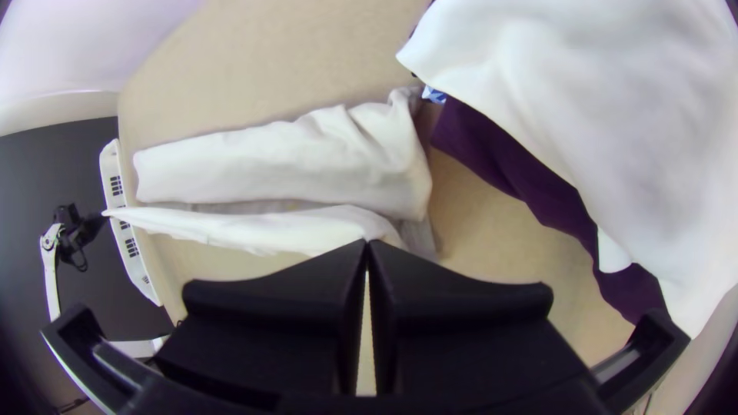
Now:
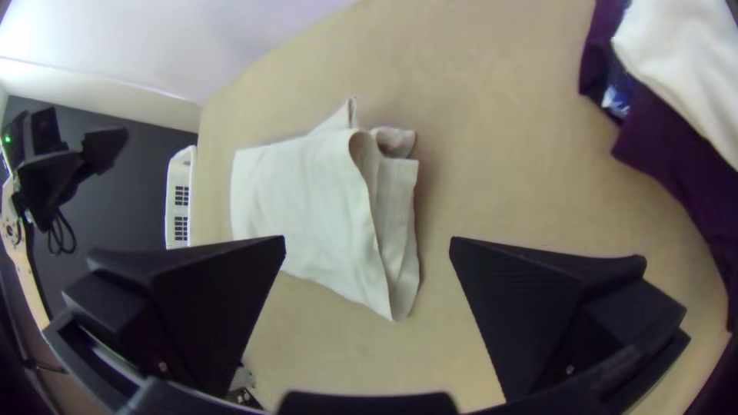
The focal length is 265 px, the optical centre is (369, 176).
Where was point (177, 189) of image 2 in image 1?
[112, 180]
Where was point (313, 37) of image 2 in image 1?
[194, 26]
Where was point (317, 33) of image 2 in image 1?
[197, 21]
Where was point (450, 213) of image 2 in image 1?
hidden
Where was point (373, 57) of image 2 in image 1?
[240, 45]
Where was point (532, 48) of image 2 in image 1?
[376, 26]
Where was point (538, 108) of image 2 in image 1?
[377, 87]
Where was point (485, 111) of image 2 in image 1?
[329, 92]
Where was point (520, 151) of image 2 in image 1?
hidden
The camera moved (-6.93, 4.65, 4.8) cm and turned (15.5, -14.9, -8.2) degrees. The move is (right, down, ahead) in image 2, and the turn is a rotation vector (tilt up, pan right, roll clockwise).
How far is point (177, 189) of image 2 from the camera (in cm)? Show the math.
Match in image 1: (112, 180)
Lens distortion: too large to triangulate
Estimated depth ≈ 88.1 cm
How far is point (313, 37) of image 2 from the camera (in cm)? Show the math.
Match in image 1: (194, 26)
Lens distortion: too large to triangulate
Estimated depth ≈ 37.8 cm
